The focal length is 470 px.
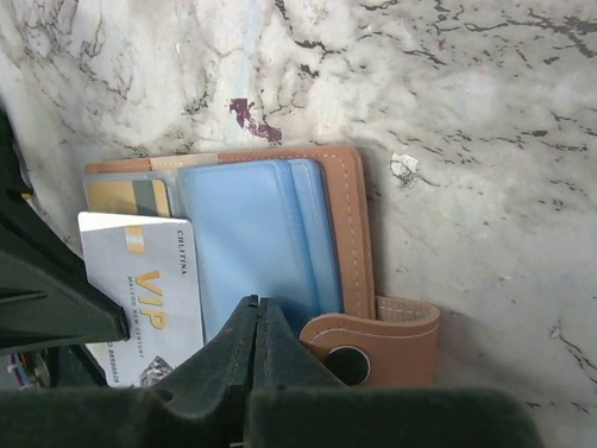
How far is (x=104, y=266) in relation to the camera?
0.190 metres

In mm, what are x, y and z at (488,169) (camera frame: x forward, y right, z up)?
(101, 40, 12)

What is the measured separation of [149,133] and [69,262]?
0.216 ft

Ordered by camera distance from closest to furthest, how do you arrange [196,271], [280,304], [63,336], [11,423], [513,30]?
1. [11,423]
2. [513,30]
3. [280,304]
4. [196,271]
5. [63,336]

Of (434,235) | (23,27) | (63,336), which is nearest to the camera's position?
(434,235)

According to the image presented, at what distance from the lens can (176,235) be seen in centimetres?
17.3

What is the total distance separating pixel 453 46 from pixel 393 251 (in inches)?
1.96

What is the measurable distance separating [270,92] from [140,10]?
77mm

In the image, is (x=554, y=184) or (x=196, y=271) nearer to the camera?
(x=554, y=184)

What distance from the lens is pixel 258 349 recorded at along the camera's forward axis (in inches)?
3.88

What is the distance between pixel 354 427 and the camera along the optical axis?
0.031 metres

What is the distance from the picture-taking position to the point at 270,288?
5.76 inches

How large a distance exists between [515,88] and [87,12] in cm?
19.1

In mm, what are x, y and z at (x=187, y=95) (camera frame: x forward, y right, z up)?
(169, -40, 46)

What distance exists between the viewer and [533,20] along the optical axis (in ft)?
0.294

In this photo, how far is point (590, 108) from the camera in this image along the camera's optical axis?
86 mm

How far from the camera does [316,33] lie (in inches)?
4.88

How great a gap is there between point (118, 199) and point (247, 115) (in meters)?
0.078

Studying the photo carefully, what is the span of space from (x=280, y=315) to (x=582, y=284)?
7.0 centimetres

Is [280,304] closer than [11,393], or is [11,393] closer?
[11,393]

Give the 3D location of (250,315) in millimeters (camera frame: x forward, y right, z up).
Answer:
(126, -13, -25)

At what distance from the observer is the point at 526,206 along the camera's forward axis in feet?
0.318
